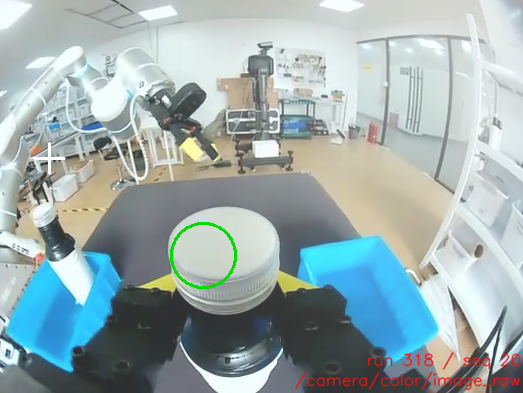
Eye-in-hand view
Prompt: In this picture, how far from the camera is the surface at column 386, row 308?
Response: about 0.29 metres

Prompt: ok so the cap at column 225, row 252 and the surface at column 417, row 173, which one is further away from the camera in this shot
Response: the surface at column 417, row 173

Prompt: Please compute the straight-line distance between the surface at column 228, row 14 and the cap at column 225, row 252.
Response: about 4.58 metres

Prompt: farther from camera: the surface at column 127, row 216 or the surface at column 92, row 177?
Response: the surface at column 92, row 177

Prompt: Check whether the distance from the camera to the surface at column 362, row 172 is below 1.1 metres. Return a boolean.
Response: false

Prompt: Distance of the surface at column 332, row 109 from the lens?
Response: about 4.29 metres

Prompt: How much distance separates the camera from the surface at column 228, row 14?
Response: about 2.94 metres

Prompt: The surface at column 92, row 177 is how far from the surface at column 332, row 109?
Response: about 4.82 metres

